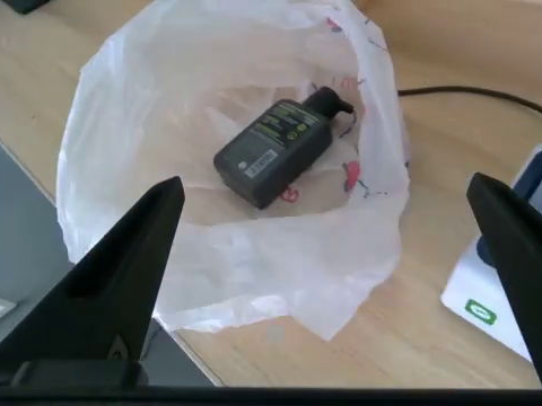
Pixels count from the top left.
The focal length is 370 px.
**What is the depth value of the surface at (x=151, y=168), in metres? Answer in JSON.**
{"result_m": 0.320}

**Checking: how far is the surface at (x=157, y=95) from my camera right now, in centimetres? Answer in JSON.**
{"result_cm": 33.7}

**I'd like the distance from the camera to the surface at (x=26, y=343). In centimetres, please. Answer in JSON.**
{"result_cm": 7.1}

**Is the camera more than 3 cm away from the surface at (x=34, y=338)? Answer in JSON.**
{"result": true}

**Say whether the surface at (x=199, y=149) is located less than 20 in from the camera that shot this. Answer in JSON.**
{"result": true}

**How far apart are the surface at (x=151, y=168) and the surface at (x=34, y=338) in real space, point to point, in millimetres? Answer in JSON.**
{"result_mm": 261}

